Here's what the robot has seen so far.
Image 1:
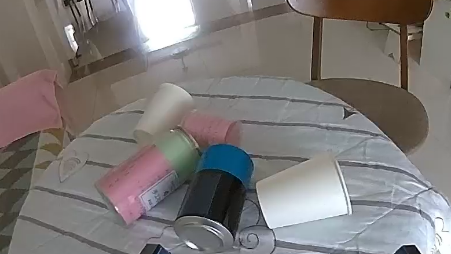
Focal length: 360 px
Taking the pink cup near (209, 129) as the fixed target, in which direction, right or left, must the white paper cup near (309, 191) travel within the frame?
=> left
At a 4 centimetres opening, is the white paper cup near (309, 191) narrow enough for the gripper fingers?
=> Nope
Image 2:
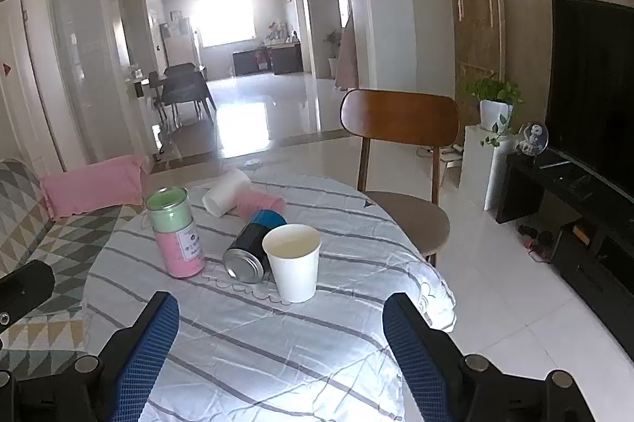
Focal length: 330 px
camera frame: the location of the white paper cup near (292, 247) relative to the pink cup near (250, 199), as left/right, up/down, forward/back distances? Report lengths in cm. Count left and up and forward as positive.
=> (-6.6, -6.6, -19.0)
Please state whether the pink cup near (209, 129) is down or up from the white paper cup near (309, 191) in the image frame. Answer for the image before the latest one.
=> up
